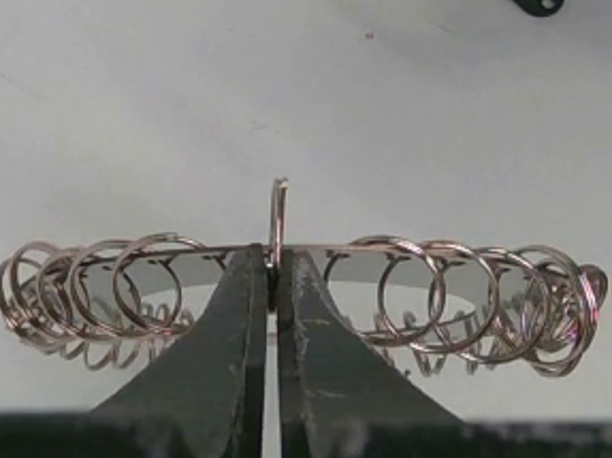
| the spot at 525,450 depth from viewpoint (centimetres) | 3.5 |
| estimated depth of the spot at 156,173 (centimetres) | 38.6 |
| the spot at 75,84 depth (centimetres) | 40.2 |
| Distance (the spot at 497,233, the spot at 156,173) (centimetres) | 15.7 |
| the spot at 497,233 z distance from camera (centimetres) | 36.7 |
| measured depth of the spot at 604,41 (centimetres) | 38.7 |
